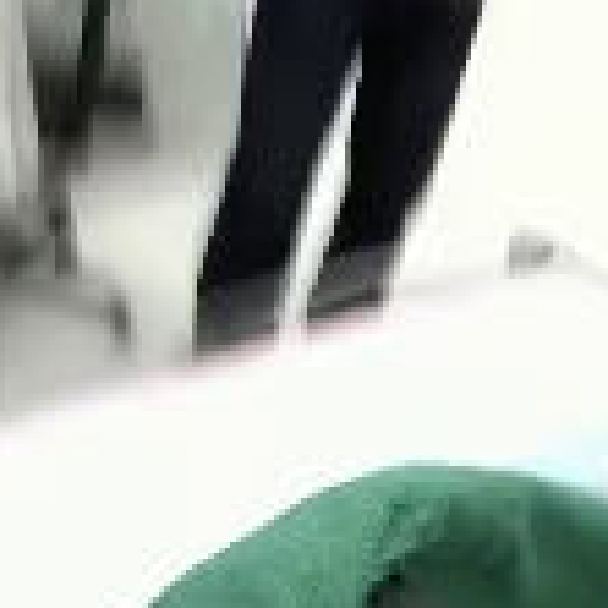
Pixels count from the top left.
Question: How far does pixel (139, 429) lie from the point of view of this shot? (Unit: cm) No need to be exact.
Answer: 121 cm

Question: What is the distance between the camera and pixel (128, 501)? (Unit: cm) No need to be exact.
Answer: 111 cm

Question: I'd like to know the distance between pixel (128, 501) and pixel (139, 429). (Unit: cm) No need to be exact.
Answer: 11 cm

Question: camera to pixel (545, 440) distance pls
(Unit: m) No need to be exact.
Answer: 1.23 m

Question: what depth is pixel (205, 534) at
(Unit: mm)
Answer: 1079 mm

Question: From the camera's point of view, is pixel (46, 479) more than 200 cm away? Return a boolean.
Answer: False

